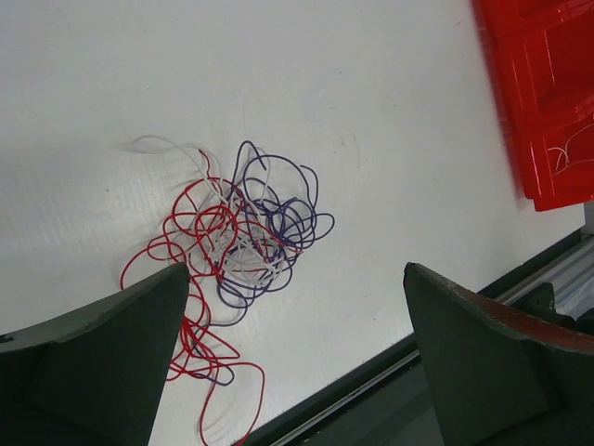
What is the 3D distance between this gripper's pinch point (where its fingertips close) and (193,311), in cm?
17.7

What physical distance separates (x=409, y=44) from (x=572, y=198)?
1.058 ft

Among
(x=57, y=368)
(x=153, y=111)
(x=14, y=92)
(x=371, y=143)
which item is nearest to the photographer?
(x=57, y=368)

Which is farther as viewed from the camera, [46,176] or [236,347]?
[236,347]

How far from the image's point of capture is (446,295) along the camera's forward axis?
0.106 metres

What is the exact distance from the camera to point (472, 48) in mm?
467

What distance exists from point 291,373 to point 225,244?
141 mm

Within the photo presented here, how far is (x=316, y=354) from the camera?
1.184ft

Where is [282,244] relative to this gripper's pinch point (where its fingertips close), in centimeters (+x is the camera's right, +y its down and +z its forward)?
(-1.4, -0.3, 18.2)

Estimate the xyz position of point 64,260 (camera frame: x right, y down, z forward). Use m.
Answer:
(-0.162, 0.022, 0.249)

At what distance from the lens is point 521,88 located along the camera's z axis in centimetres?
46.7

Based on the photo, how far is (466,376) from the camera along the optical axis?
9.4 centimetres

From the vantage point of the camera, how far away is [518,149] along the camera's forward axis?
513 mm

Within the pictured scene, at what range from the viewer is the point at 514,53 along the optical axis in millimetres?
455

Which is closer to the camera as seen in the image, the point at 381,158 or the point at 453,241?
the point at 381,158

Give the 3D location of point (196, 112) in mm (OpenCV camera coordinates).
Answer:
(-83, -93, 292)

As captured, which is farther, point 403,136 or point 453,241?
point 453,241

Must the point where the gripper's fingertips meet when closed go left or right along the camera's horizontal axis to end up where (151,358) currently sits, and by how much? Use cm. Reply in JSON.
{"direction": "left", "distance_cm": 4.4}

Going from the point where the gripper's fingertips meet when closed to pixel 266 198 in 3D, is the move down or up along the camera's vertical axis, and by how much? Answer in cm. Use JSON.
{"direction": "up", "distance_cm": 4.4}

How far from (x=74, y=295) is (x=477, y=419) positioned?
0.260 meters

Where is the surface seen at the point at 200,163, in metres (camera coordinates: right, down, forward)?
(-0.081, -0.052, 0.295)

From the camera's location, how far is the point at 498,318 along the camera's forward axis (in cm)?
8.7

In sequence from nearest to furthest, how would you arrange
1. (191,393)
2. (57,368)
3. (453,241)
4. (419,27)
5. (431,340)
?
(57,368) < (431,340) < (191,393) < (419,27) < (453,241)

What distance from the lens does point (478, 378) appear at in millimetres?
87

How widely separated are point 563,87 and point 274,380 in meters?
0.602

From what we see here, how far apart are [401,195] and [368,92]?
11.8 centimetres

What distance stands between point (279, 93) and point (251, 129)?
0.045 meters
